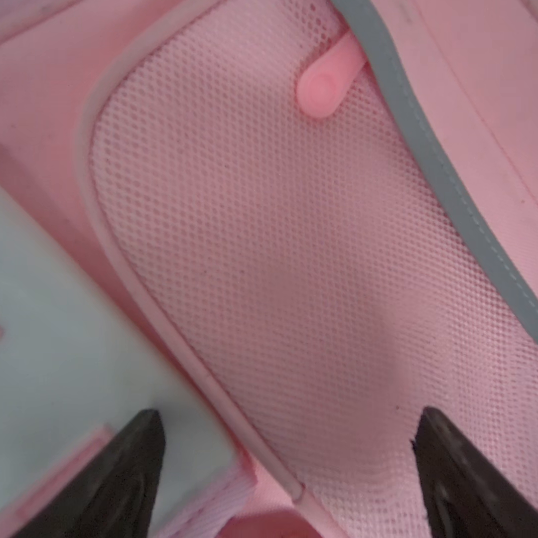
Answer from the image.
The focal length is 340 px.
my fingertips and the pink backpack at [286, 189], less than 2 inches apart? (yes/no)
No.
Tell me the up/down offset of the zipper slider at [326, 79] relative to the end effector's line of sight in the wrist image. No need to be exact.
Up by 3 inches.
Quick check: fingertips to the zipper slider at [326, 79], along the approach axis, how far? No need to be exact.
2 inches.
Is the zipper slider at [326, 79] rightward of where the gripper currently is? (yes/no)
Yes.
